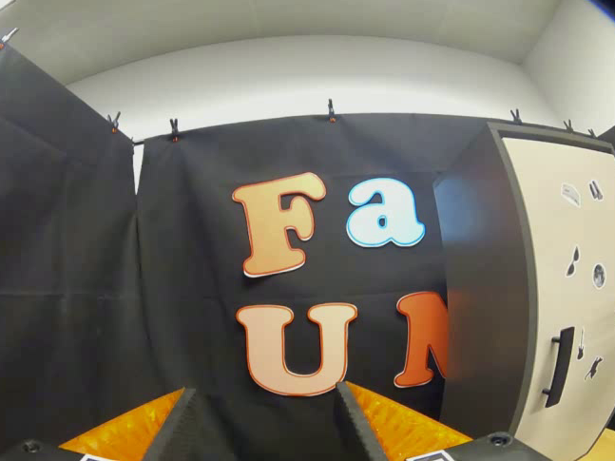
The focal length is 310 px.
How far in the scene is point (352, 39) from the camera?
1.722 metres

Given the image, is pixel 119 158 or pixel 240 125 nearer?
pixel 119 158

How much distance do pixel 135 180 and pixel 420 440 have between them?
3.709ft

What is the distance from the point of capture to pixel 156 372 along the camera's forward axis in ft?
2.451

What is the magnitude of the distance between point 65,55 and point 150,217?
196.8 centimetres

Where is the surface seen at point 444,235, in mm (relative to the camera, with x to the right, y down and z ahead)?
(357, 9, 733)

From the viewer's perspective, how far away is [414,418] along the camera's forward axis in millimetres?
98

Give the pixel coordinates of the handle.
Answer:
(560, 368)

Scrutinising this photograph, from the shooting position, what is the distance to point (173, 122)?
107.2cm

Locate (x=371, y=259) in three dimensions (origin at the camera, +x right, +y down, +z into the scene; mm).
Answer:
(192, 97, 888)

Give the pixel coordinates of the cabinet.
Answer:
(572, 286)

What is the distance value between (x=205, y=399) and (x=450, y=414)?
28.81 inches

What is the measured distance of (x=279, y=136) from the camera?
1051 millimetres

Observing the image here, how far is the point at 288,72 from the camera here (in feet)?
5.285

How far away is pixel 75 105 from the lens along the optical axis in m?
0.614

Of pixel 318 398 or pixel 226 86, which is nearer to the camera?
pixel 318 398

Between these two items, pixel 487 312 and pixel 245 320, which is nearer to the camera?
pixel 487 312

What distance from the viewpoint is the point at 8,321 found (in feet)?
1.046

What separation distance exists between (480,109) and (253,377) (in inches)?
81.01
